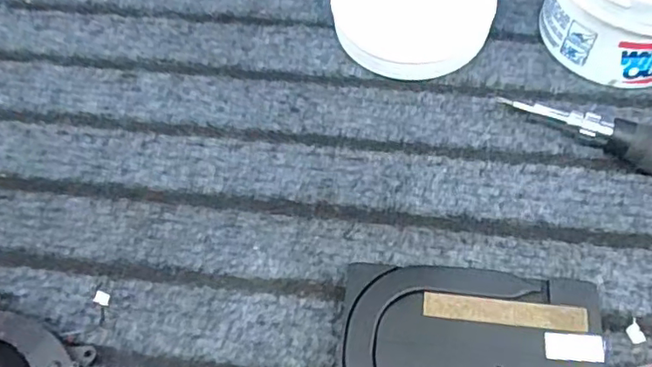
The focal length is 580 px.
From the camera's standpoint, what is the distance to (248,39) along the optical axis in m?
0.302

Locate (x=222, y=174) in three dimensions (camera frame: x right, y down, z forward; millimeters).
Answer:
(-46, -4, 264)

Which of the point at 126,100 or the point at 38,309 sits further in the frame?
the point at 126,100

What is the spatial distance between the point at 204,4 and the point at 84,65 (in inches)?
2.71

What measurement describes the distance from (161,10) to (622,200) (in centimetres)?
24.5

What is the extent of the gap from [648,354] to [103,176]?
9.35 inches

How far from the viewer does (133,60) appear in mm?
299

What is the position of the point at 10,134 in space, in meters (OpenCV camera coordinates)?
(-0.149, -0.023, 0.283)

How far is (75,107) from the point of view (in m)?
0.288

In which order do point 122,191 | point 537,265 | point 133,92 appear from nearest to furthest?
point 537,265 → point 122,191 → point 133,92

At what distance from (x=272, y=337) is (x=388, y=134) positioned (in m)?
0.105

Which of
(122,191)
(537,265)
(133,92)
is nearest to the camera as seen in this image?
(537,265)

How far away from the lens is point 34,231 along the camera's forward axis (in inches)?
10.06

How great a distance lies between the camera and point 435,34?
0.281 m

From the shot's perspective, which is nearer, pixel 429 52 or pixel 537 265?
pixel 537 265

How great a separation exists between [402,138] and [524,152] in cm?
5.5

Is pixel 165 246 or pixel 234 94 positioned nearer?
pixel 165 246

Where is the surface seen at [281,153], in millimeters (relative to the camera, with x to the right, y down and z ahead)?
(-20, -14, 268)

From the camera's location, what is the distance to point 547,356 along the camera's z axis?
0.676 feet

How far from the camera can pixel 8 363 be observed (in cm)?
22.0

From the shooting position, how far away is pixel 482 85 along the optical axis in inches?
10.96

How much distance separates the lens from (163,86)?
0.290m

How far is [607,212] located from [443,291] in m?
0.082
